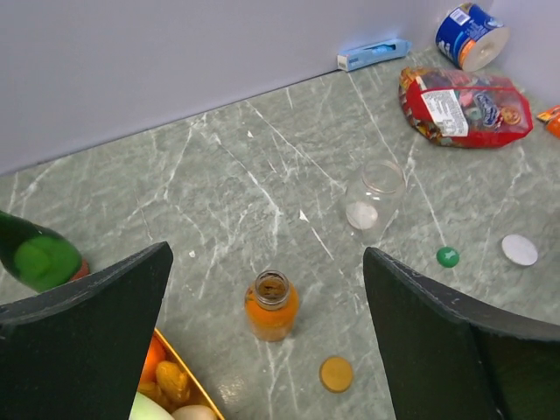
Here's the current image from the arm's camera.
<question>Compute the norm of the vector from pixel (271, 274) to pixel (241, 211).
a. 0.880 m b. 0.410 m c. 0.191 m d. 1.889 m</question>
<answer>c</answer>
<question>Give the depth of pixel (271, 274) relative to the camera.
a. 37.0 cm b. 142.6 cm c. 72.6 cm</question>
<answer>a</answer>
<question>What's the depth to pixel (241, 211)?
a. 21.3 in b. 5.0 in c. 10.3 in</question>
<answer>a</answer>
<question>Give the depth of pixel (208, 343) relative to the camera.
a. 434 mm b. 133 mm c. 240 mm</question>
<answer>a</answer>
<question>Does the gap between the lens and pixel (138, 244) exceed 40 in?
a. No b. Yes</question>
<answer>a</answer>
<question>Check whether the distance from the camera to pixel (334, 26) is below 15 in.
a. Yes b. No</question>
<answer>b</answer>
